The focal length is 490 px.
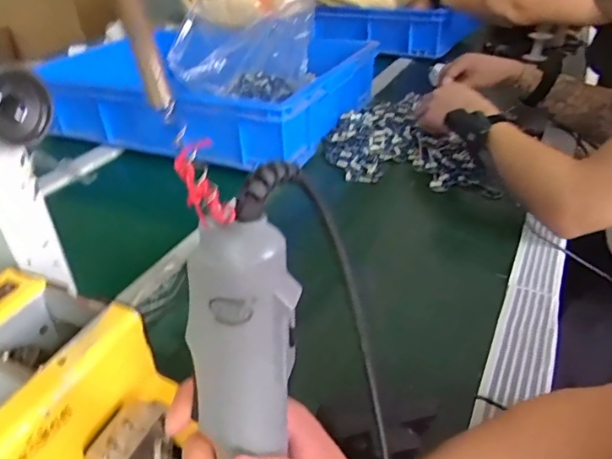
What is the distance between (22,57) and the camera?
230.7 centimetres

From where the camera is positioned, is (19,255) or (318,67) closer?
(19,255)

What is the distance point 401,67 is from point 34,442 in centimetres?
119.5

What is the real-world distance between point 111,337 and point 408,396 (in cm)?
46.2

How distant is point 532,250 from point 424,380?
0.223 meters

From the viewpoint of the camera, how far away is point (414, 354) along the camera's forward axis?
2.203 ft

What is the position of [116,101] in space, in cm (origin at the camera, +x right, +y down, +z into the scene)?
(-33.3, -22.5, 85.8)

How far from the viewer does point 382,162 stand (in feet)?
2.691

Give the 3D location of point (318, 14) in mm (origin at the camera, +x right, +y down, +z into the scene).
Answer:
(34, -584, 1334)

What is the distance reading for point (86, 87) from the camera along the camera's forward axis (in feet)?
2.857

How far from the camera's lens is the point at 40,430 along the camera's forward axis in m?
0.264

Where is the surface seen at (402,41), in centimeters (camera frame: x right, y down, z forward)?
(25.9, -50.5, 132.4)

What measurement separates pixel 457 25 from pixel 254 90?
23.62 inches

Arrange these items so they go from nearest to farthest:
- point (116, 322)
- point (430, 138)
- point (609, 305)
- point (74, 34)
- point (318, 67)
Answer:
point (116, 322) → point (609, 305) → point (430, 138) → point (318, 67) → point (74, 34)

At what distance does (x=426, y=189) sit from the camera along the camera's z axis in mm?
762

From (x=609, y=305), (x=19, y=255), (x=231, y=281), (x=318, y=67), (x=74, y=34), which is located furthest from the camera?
(x=74, y=34)

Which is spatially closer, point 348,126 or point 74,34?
point 348,126

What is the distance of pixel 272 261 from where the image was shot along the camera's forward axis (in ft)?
0.605

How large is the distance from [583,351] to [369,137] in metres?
0.470

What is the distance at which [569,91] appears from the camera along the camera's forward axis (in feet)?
2.973

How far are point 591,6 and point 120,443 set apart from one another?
1218mm

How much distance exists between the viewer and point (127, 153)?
3.046ft

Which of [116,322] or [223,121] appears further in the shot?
[223,121]
